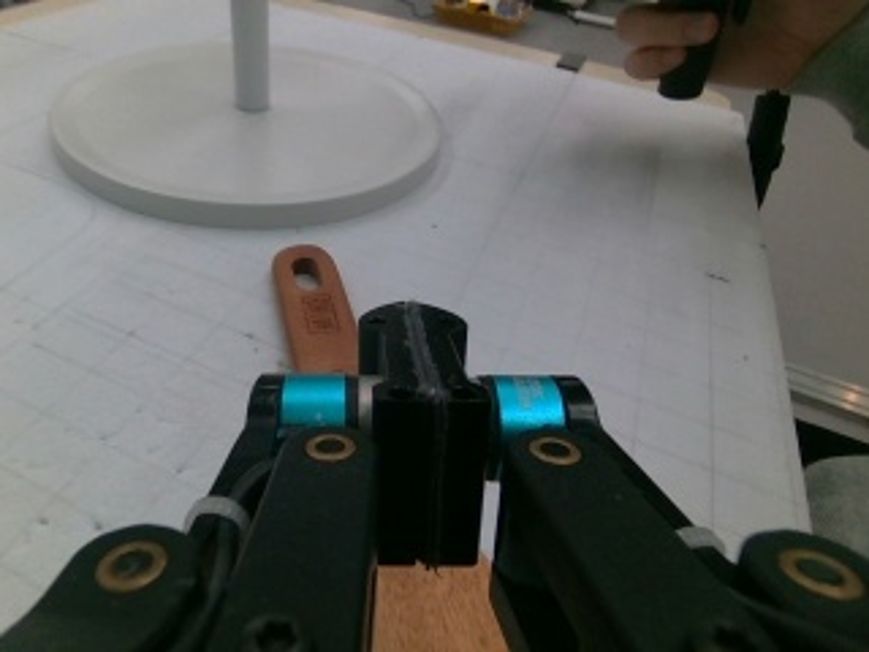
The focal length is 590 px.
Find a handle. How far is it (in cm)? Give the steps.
Position in the image: (319, 324)
Edges: (282, 319), (349, 304)
Size in the image = √((349 − 282)² + (319 − 304)²) = 69 px
Physical size ≈ 2.4 cm
Distance = focal length × physical size / size in the image = 590 × 2.4 / 69 = 20.5 cm
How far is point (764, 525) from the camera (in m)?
0.17
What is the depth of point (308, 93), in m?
0.34
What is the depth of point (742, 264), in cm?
27.2
